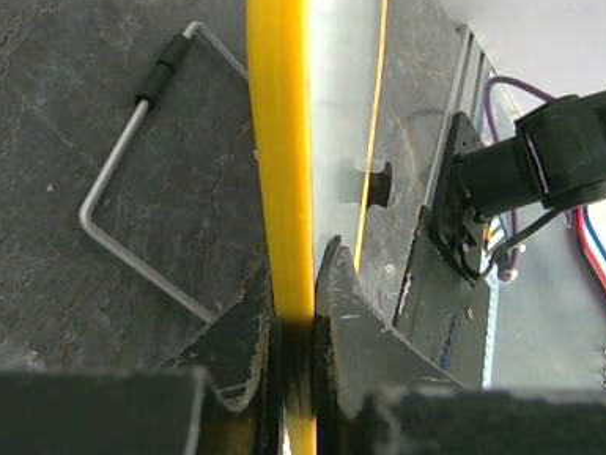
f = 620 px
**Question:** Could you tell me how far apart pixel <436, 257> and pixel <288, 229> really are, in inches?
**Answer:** 16.5 inches

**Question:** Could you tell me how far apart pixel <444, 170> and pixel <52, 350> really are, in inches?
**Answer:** 16.0 inches

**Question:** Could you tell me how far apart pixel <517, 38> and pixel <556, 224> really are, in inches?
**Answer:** 9.9 inches

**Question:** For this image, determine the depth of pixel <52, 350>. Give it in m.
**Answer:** 0.225 metres

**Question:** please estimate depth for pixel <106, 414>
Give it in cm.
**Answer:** 3.3 centimetres

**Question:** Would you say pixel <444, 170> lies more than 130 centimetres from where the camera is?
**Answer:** no

